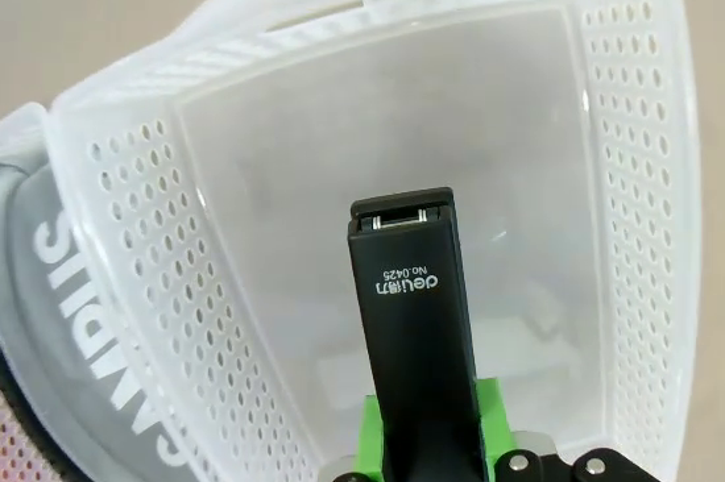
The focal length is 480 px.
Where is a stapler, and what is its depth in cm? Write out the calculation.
Pixel: (411, 353)
Edge pixels: (374, 379), (474, 365)
Size in pixels = √((474 − 374)² + (379 − 365)²) = 101 px
True size ≈ 2.9 cm
Depth = focal length × true size / size in pixels = 480 × 2.9 / 101 = 13.8 cm
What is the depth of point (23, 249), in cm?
15.3
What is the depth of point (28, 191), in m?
0.153
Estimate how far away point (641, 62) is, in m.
0.150
